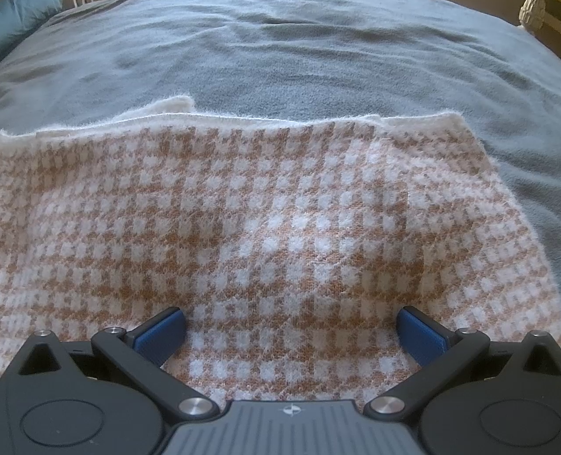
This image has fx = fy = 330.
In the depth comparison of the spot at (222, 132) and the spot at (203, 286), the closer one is the spot at (203, 286).
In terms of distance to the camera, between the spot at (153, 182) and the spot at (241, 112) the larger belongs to the spot at (241, 112).
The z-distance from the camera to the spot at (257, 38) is 394 mm.
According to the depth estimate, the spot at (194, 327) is 136 mm from the camera.
